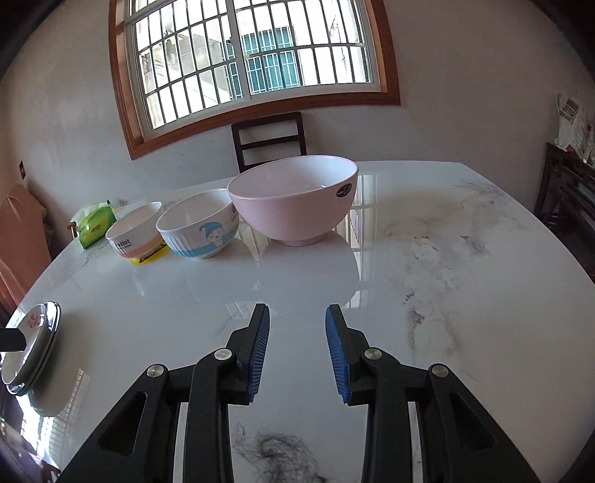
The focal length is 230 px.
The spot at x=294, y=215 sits 20.8cm from the camera.
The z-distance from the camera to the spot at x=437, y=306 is 16.9cm.
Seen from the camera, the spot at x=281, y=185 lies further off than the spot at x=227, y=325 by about 11.6cm.
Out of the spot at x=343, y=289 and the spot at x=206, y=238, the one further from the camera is the spot at x=206, y=238.
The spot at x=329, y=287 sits 21.2cm from the camera.
